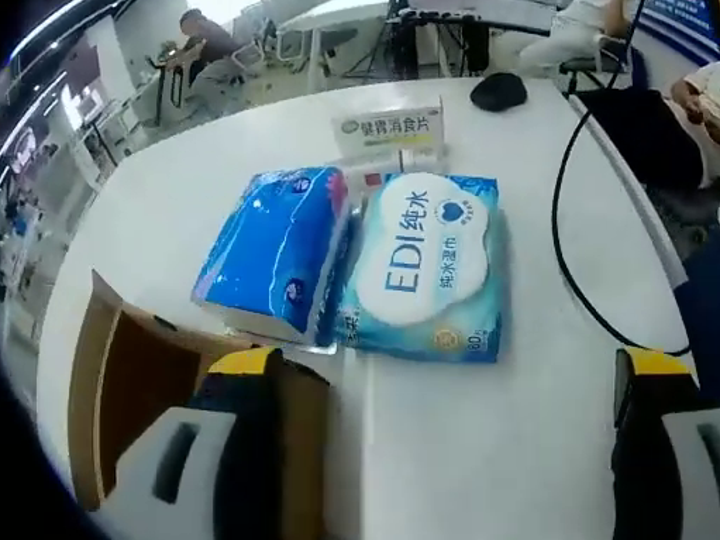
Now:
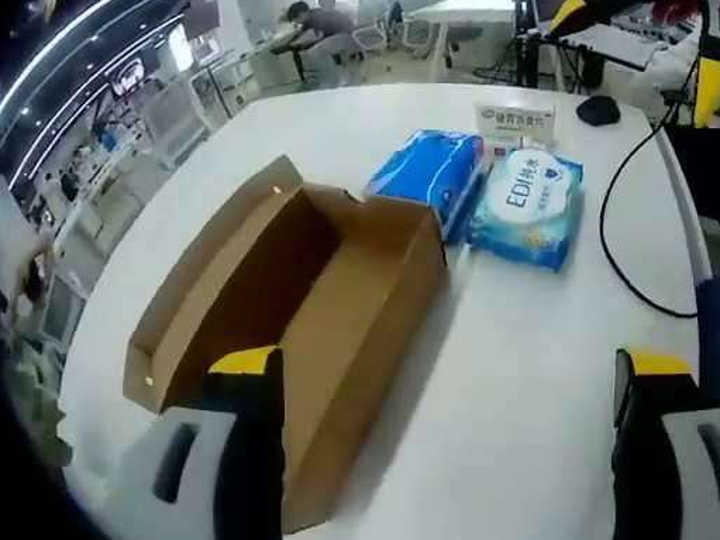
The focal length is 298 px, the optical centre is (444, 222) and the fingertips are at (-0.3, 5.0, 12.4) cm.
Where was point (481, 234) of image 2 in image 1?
[360, 342]
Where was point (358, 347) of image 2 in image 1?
out of view
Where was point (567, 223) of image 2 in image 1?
[493, 293]
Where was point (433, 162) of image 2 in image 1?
[272, 231]
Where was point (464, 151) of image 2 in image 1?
[312, 202]
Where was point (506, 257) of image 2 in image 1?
[410, 359]
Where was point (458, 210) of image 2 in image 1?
[324, 295]
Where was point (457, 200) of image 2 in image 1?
[316, 285]
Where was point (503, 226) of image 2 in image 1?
[390, 329]
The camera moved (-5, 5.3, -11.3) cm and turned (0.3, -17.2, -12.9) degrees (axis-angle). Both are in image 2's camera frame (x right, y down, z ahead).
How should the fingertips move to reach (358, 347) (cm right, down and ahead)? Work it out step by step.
Same point in image 1: out of view, so can't triangulate
Depth by eye ≈ 16.9 cm
Right of the camera ≈ -5.4 cm
Down from the camera ≈ 7.8 cm
From the fingertips = (right, down, depth) - fingertips = (-5.4, 7.8, 16.9) - (-0.3, 5.0, 12.4) = (-5.1, 2.8, 4.5) cm
Would the fingertips close on that exact spot? no
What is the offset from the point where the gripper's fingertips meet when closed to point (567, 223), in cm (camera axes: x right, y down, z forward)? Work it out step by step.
Same point in image 1: (493, 293)
Lens distortion: small
With the camera's turn undone = (493, 293) rotated by (-0.3, 17.2, 12.9) degrees = (572, 322)
Disparity in y = 322 - 223 = 99 px
Pixels from centre = 322 - 222 = 100 px
Depth = (focal length · move down - pixels from centre · move ahead) / disparity = (298 · 5.3 - 100 · (-11.3)) / 99 = (1579.4 - (-1130)) / 99 = 2709.4 / 99 = 27.4 cm
Right of the camera ≈ 12.0 cm
Down from the camera ≈ 0.1 cm
From the fingertips = (right, down, depth) - fingertips = (12.0, 0.1, 27.4) - (-0.3, 5.0, 12.4) = (12.3, -4.9, 15.0) cm
Would the fingertips close on that exact spot? no
